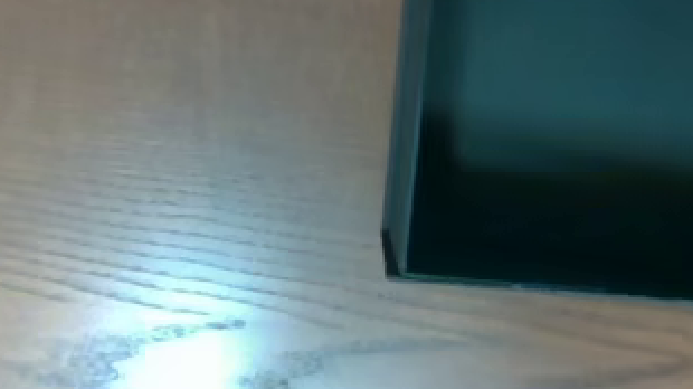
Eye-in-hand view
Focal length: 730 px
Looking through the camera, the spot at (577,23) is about three hundred twenty-seven millimetres away.
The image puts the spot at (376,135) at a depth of three hundred thirty-seven millimetres.
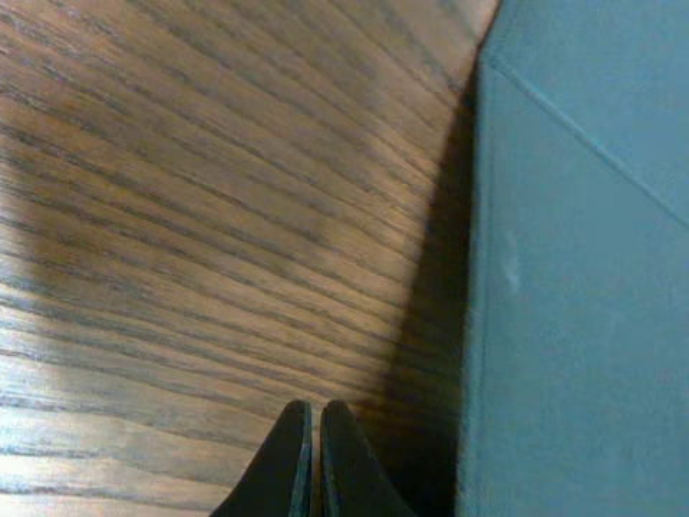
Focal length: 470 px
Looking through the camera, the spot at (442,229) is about one hundred forty-seven millimetres away.
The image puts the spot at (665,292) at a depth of two hundred two millimetres.
